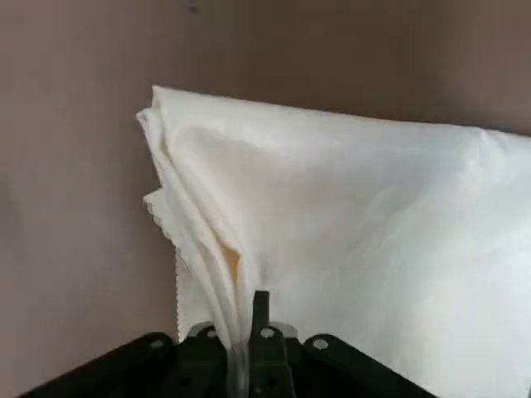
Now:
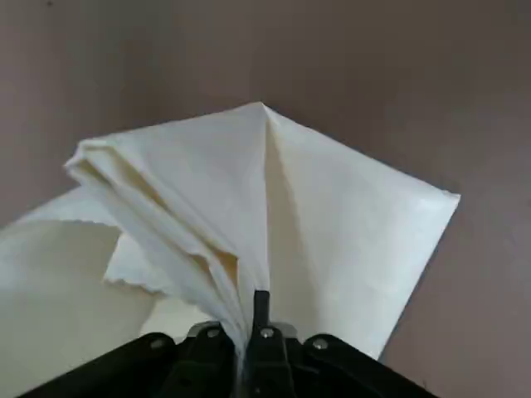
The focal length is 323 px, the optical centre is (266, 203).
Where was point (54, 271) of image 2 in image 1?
hidden
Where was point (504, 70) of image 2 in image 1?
out of view
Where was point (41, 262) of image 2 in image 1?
hidden
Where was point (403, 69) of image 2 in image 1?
out of view
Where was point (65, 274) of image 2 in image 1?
hidden
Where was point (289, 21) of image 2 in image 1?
[464, 36]
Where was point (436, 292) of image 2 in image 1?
out of view
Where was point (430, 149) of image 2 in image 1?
out of view
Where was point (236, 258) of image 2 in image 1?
moved
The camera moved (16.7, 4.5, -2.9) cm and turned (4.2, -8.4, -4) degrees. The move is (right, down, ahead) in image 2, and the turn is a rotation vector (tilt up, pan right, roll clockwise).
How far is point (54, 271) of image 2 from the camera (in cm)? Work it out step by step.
Same point in image 1: hidden, so can't triangulate
Estimated depth: about 21.2 cm
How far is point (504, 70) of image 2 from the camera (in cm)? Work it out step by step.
Same point in image 1: out of view, so can't triangulate
Estimated depth: about 24.8 cm
